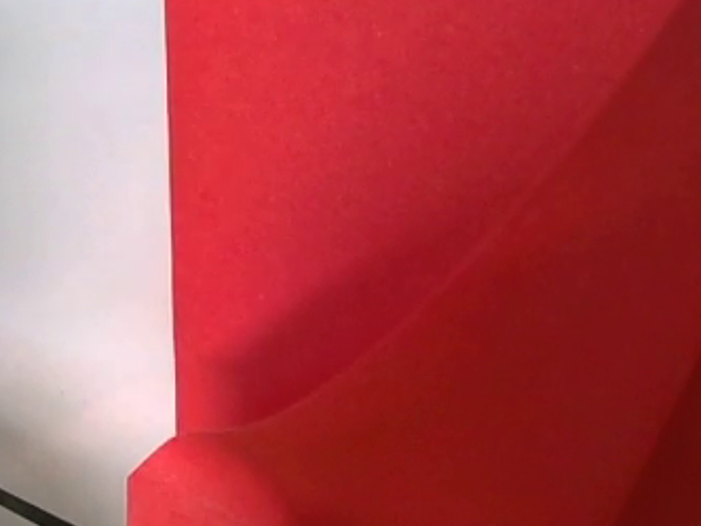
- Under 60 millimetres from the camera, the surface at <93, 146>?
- No.
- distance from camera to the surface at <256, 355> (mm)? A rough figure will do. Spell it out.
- Ninety-five millimetres.
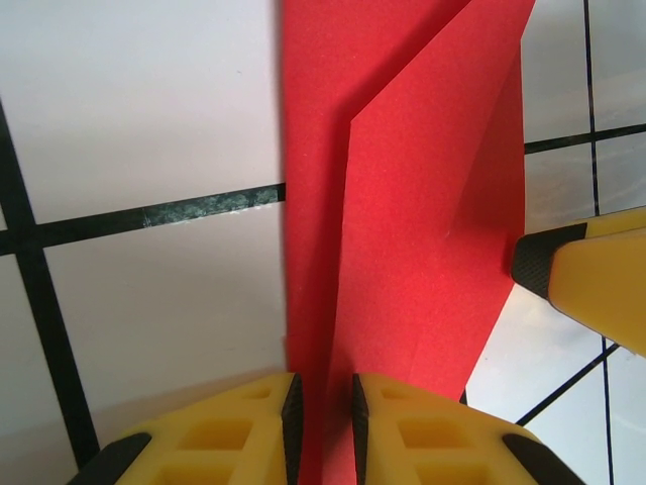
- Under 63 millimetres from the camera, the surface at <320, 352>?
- No.
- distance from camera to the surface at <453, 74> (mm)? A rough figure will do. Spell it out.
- One hundred sixteen millimetres.
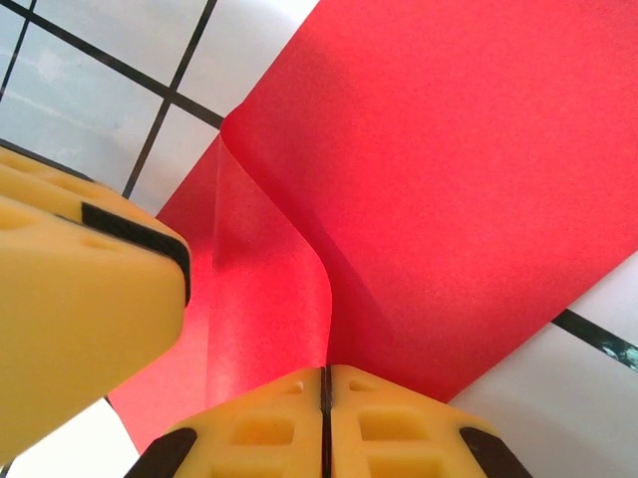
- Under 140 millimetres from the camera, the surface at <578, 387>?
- Yes.
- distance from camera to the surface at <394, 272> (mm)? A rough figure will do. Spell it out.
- Ninety-three millimetres.
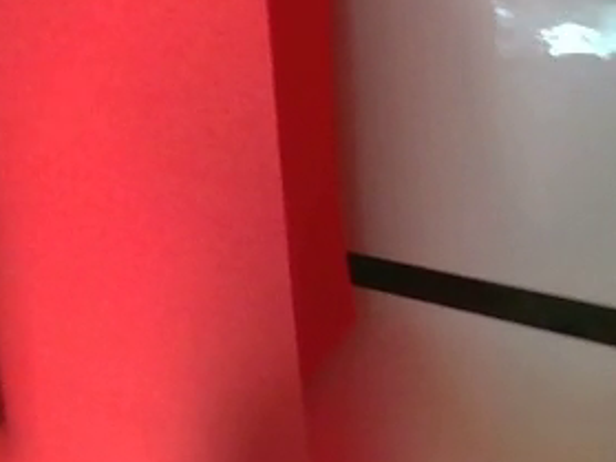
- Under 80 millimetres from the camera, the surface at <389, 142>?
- No.
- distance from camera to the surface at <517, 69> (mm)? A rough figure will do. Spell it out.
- Eighty-seven millimetres.
